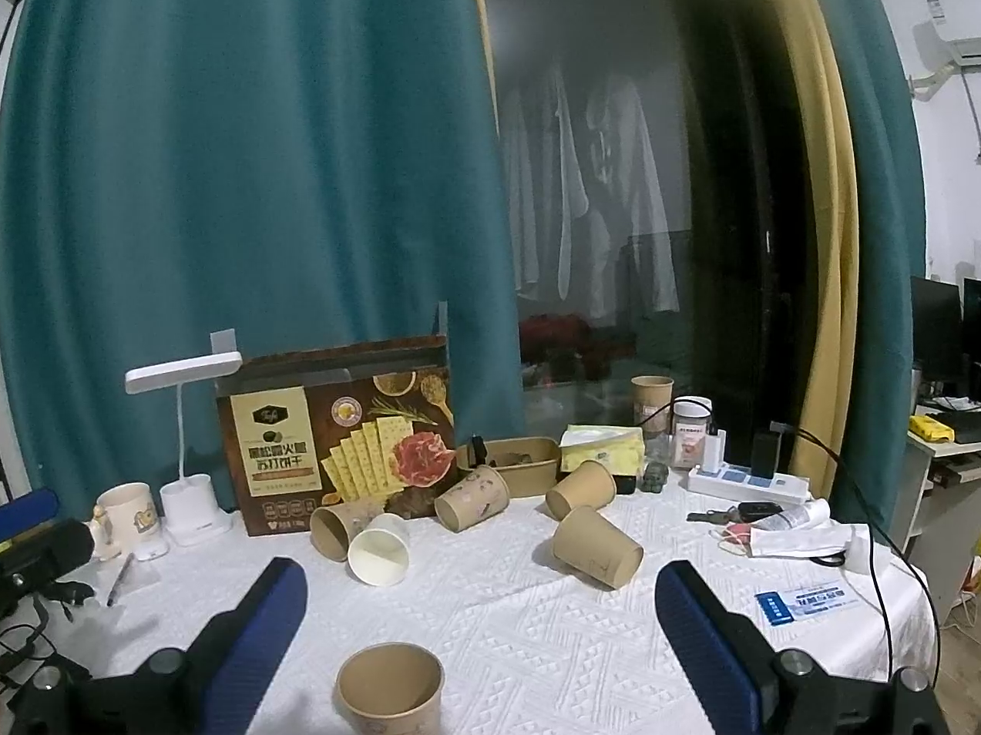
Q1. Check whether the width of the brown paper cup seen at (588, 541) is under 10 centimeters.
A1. yes

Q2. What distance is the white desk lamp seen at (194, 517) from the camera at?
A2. approx. 63.4 centimeters

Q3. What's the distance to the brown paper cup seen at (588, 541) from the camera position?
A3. approx. 48.1 centimeters

